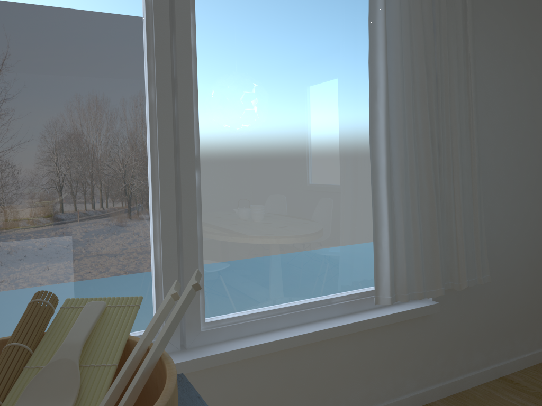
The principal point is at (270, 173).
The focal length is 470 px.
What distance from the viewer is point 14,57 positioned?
66.2 inches

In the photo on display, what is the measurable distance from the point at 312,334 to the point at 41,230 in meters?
1.22

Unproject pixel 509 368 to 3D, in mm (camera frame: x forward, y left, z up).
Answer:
(2820, -1438, -1177)

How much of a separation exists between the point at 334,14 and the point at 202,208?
1.17 meters

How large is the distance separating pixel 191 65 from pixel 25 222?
0.88 meters

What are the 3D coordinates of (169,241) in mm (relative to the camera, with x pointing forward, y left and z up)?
(1916, 417, -278)

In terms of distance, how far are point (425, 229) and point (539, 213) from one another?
110 cm

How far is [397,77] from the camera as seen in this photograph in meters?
2.29

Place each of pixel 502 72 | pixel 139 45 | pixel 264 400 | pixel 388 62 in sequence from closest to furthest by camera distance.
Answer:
pixel 139 45, pixel 264 400, pixel 388 62, pixel 502 72

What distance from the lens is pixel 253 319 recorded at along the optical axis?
6.94ft

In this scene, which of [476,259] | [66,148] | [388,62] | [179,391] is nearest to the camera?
[179,391]

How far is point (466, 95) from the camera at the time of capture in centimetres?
255

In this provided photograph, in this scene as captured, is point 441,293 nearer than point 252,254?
No

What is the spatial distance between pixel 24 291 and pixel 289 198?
115cm

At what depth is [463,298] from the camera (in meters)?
2.64

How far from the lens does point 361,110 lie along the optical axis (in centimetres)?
241

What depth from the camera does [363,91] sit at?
2.42 metres

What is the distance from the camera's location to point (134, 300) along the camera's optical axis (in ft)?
2.28

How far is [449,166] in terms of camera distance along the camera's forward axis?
97.1 inches

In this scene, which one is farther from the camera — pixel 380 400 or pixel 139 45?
pixel 380 400

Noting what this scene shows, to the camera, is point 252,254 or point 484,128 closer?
point 252,254

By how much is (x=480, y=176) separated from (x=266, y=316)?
1.42 meters

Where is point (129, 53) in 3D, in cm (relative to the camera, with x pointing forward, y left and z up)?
(187, 56, 48)
